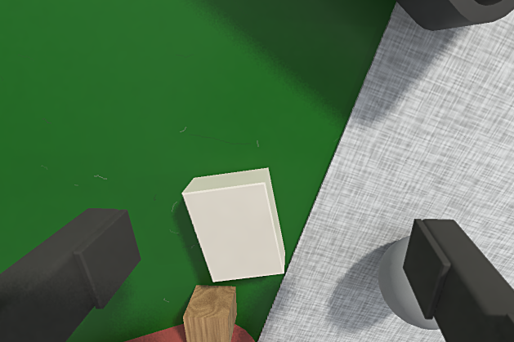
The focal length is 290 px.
Sideways move to line up with pixel <183, 15>, please. In cm, please.
=> 4.7 centimeters left
The box @ <236, 224> on the left side of the tool?
=> yes
Up or down, and how much, to bring the fingers in line with the block @ <211, 317> in the wrist camera picture, in cm?
=> 9.6 centimeters down
how far ahead along the gripper direction is the block @ <211, 317>
In cm, please.
=> 4.6 centimeters
For the block @ <211, 317>, what's the left/right correction for the gripper, in cm?
=> 4.9 centimeters left
Identify whether pixel <109, 73> is left or right of the gripper in the image.
=> left
